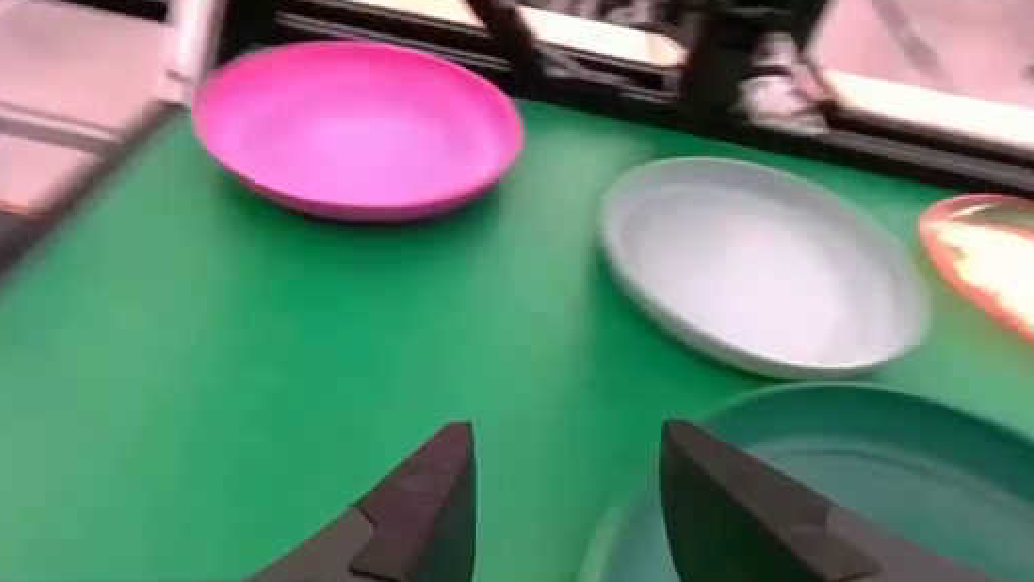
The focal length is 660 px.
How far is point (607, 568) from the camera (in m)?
0.211
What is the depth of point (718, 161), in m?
0.438
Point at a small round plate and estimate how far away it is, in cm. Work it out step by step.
Location: (757, 264)
Endpoints: (602, 217), (927, 325)
Span in pixels = √((927 - 602)² + (325 - 217)²) = 342 px
True span ≈ 18.2 cm
Distance = focal length · true span / span in pixels = 660 · 18.2 / 342 = 35.1 cm
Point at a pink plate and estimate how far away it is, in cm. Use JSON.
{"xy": [357, 126], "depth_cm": 42.7}
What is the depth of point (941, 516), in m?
0.261
